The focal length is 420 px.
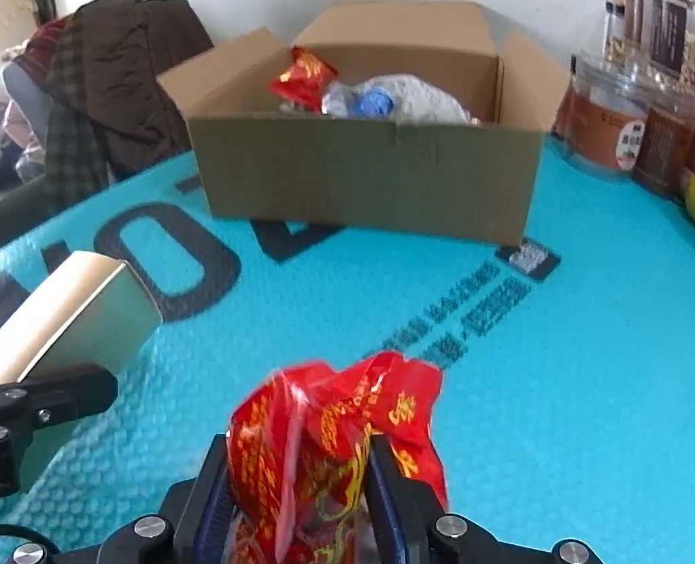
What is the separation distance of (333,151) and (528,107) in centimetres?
14.6

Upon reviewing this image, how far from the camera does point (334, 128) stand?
0.765 feet

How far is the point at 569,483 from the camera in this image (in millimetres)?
151

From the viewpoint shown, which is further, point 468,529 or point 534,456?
point 534,456

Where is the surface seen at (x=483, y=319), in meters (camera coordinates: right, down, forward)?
(0.076, 0.019, 0.224)

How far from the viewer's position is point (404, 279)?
24.9 centimetres

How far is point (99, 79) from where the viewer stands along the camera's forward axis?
64.1 centimetres

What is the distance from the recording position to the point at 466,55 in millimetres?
382

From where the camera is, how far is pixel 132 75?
69.2 centimetres

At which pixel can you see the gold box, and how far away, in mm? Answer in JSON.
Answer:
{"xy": [72, 320], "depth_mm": 128}

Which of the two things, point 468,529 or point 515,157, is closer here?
point 468,529

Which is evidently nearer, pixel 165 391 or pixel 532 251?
pixel 165 391

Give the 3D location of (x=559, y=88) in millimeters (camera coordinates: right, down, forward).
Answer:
(126, -117, 206)

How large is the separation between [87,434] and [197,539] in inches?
5.99

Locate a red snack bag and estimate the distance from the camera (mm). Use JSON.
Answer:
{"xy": [324, 456], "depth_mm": 93}

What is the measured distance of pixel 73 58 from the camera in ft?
1.97

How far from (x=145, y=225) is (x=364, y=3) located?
1.581ft

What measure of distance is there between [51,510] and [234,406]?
109mm

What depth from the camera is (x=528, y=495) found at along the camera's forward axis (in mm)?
149
